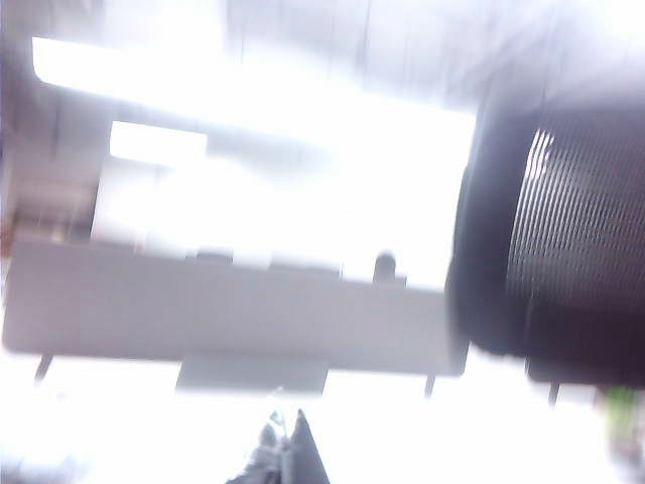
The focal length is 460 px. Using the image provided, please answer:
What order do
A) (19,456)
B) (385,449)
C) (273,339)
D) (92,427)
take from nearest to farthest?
(19,456) → (92,427) → (385,449) → (273,339)

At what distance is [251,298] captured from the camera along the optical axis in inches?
47.74

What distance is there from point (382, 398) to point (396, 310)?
0.253 meters

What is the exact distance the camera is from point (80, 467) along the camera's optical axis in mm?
691

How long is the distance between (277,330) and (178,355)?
25.8cm

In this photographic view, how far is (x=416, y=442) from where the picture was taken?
1081 mm

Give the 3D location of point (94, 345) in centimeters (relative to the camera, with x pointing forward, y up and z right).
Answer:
(114.5, -25.4, -58.9)

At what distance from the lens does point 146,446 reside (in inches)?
34.21

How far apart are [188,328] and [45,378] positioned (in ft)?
1.207

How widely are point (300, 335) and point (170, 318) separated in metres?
0.340

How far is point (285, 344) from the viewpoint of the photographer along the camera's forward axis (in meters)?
1.234

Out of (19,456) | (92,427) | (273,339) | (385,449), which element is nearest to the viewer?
(19,456)

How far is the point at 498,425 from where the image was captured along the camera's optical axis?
4.290ft

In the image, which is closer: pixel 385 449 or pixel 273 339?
pixel 385 449

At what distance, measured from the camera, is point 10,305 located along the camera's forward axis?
1.113 metres

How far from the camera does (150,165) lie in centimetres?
425.3

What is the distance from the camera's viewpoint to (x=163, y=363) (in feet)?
3.823

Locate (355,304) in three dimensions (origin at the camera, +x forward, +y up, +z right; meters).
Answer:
(1.267, -0.169, 0.067)

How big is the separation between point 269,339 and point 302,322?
99mm

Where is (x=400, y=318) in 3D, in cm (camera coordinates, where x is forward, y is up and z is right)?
(129.8, -21.2, 19.7)

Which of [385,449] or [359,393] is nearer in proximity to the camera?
[385,449]

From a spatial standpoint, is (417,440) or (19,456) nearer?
(19,456)

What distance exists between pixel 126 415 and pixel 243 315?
1.148 ft
